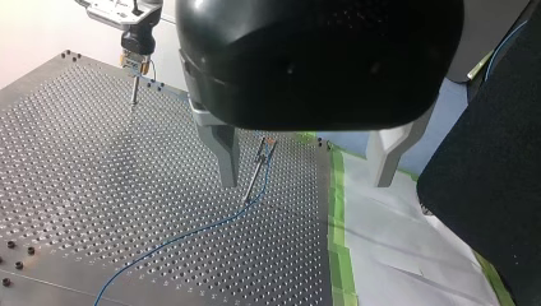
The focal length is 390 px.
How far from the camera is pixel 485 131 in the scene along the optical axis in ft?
3.29

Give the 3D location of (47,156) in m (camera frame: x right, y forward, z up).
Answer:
(-0.445, 0.764, 0.018)

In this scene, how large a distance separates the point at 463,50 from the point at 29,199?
4.875 ft

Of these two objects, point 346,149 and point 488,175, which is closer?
point 488,175

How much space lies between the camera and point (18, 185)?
2.247 ft

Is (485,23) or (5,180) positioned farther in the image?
(485,23)

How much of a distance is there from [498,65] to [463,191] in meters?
0.34

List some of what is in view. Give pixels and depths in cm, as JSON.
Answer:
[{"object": "clip post", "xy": [257, 172], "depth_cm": 81.7}]

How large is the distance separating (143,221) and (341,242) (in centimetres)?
41.9

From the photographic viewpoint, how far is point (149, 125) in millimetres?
958

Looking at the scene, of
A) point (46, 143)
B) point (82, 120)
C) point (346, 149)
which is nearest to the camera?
point (46, 143)

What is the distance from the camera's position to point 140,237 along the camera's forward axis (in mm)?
684

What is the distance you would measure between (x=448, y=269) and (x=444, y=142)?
0.36 m

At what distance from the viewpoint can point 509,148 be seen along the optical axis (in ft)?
3.14

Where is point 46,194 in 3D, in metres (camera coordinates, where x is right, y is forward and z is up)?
(-0.405, 0.691, -0.052)

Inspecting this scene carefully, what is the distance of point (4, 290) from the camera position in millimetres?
535

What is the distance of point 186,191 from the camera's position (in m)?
0.82

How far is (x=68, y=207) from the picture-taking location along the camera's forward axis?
0.69 metres
